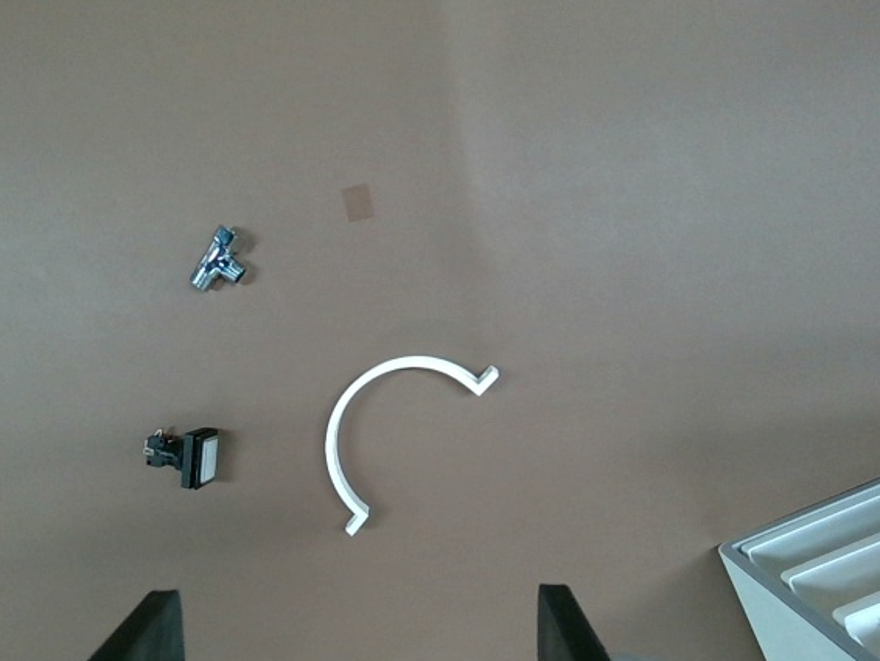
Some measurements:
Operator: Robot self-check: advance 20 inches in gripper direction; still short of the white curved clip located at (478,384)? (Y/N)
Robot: N.
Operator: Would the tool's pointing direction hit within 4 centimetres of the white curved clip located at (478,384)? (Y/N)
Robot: N.
